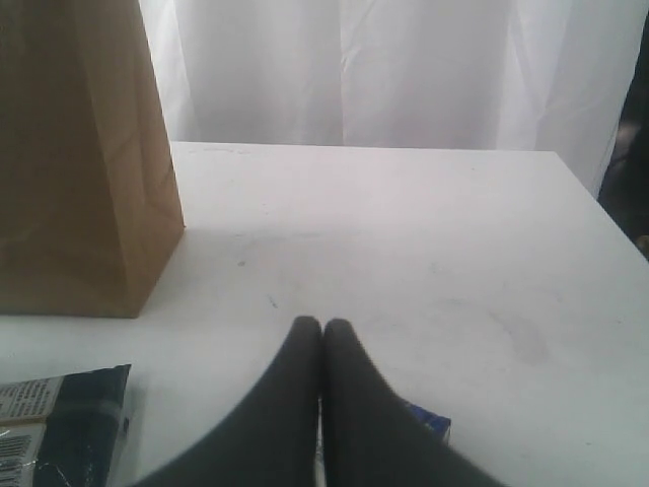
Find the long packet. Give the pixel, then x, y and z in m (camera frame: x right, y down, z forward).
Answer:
(60,426), at (-0.152, 0.118, 0.291)

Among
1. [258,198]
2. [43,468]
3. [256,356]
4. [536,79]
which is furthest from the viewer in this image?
[536,79]

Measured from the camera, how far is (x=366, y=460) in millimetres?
65

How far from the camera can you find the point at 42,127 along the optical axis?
0.324 meters

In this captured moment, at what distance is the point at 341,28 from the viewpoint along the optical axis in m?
0.706

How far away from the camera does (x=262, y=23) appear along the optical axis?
717 millimetres

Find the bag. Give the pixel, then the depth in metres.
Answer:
(81, 161), 0.339 metres

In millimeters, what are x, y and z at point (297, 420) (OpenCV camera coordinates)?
(-4, 30, 75)

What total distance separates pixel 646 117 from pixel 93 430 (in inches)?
29.86

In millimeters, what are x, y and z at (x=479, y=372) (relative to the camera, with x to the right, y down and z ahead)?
(107, 104, 345)

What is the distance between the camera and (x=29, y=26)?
0.293 metres

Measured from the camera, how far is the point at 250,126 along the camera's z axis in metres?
0.793

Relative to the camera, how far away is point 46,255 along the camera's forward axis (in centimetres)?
37.7

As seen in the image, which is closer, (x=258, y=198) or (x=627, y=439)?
(x=627, y=439)

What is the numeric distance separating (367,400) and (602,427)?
0.953ft

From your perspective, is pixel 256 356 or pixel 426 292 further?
pixel 426 292

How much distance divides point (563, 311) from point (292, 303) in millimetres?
216

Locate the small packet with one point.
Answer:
(431, 421)

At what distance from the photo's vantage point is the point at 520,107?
0.720 meters

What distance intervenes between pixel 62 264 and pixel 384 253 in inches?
10.84
